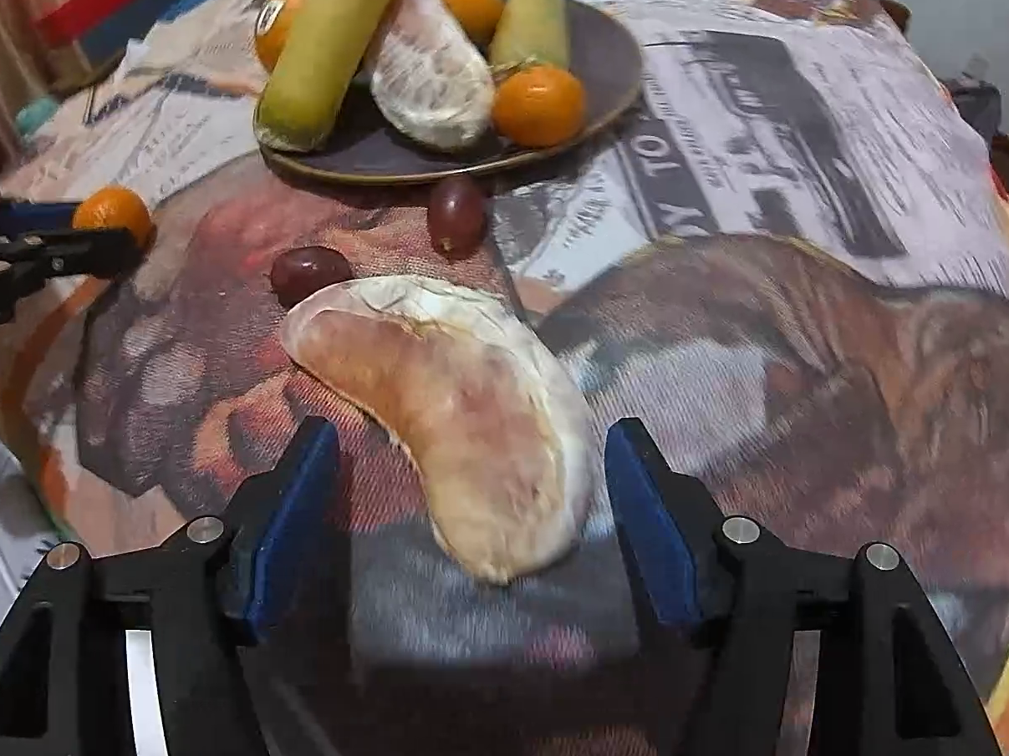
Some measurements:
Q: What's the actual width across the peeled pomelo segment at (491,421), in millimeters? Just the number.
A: 41
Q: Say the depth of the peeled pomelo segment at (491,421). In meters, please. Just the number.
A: 0.114
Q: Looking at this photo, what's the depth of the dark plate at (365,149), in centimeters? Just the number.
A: 21.8
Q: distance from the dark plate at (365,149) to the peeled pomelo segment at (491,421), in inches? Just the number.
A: 5.9
